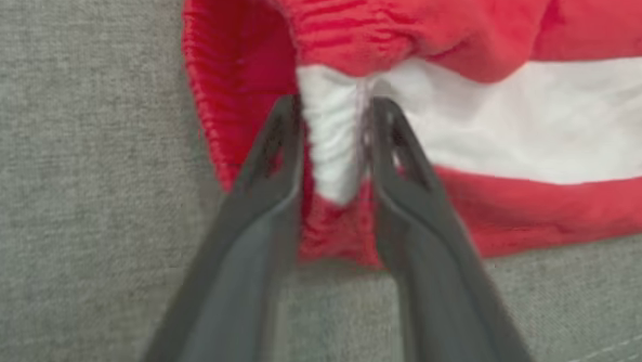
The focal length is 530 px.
> Work out how far the spot at pixel (134, 188) is from the camera's viewpoint.
A. 349 mm B. 109 mm C. 61 mm D. 195 mm
B
> Work out how far the spot at pixel (102, 139) is from the camera's viewpoint.
A. 71 mm B. 108 mm
B
> Work out how far the spot at pixel (352, 328) is from the camera's viewpoint.
A. 77 mm B. 199 mm C. 320 mm D. 124 mm
D
> Work out how far the spot at pixel (581, 140) is from the camera's viewpoint.
A. 85 mm B. 145 mm
B
